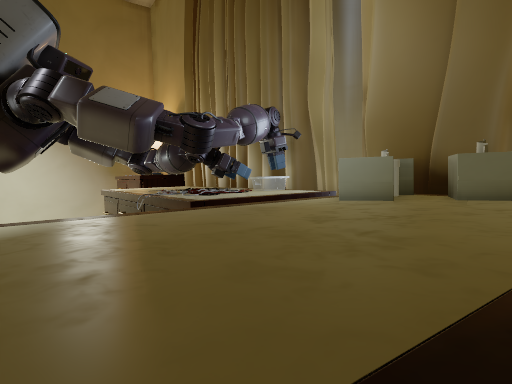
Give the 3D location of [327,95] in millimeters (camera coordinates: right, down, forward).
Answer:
(251, -338, 1129)

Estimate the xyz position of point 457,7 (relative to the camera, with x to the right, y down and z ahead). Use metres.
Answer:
(0.486, -0.445, 0.777)

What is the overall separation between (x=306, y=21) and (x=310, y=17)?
8.1 cm

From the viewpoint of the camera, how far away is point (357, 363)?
98 millimetres

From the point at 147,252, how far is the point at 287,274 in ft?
0.397

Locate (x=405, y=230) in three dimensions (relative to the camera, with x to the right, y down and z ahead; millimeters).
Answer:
(146, 38, 314)

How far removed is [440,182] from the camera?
83.2 cm

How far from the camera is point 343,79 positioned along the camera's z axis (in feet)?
4.240

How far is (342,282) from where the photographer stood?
17.0cm

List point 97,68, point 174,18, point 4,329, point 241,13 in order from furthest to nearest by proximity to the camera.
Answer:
point 97,68 > point 174,18 > point 241,13 > point 4,329

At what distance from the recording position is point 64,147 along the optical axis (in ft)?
9.484

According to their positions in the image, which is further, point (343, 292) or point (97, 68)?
point (97, 68)

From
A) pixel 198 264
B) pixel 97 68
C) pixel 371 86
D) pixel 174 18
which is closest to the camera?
pixel 198 264

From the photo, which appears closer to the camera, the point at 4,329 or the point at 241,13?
the point at 4,329

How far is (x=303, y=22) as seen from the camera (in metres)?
1.267

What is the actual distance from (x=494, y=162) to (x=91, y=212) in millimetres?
3155

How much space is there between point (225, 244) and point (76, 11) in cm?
351.4

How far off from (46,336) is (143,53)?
361.8 cm

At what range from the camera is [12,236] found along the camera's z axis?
13.39 inches

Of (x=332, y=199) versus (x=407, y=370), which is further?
(x=332, y=199)

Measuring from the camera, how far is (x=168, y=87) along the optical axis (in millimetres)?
2978

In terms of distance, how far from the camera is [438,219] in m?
0.379

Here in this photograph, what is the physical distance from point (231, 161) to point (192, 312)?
37.52 inches
